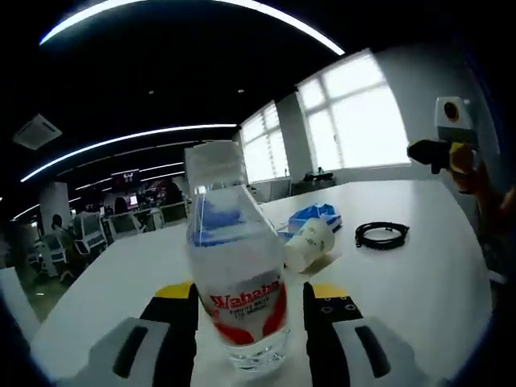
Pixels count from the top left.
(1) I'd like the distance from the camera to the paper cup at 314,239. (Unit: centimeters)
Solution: 26.0 cm
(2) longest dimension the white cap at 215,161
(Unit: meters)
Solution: 0.030 m
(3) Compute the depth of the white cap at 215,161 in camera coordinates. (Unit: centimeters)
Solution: 8.0 cm
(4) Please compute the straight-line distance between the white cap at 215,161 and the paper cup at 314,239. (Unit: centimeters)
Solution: 22.8 cm
